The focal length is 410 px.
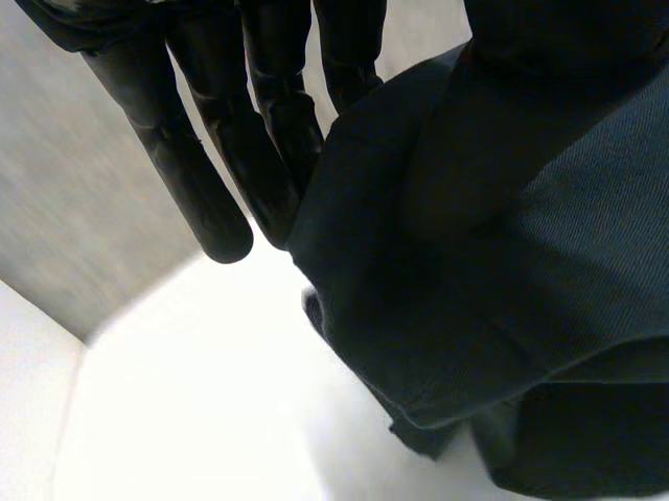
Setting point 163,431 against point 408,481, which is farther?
point 163,431

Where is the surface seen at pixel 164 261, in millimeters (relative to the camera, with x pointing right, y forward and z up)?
(-320, 766, -14)

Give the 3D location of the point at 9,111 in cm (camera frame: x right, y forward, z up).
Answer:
(-48.1, 60.1, 21.1)

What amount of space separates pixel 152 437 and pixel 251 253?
0.307m

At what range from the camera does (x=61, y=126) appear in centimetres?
63.1

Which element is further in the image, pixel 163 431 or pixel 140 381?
pixel 140 381

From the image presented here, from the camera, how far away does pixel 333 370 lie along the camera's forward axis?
38.0 cm

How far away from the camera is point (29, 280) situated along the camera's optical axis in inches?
27.03

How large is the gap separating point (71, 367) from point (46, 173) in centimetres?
31.4

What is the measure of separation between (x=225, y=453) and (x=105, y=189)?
0.518 meters

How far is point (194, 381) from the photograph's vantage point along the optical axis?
18.68 inches

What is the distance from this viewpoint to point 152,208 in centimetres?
72.5

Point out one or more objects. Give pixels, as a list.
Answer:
- shorts [503,262]

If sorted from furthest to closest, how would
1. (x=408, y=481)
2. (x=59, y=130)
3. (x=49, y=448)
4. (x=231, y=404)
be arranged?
(x=59, y=130) → (x=49, y=448) → (x=231, y=404) → (x=408, y=481)

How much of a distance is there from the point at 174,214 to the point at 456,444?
2.074ft

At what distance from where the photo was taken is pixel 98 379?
1.992 ft

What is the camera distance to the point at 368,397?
338mm

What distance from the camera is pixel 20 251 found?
0.666m
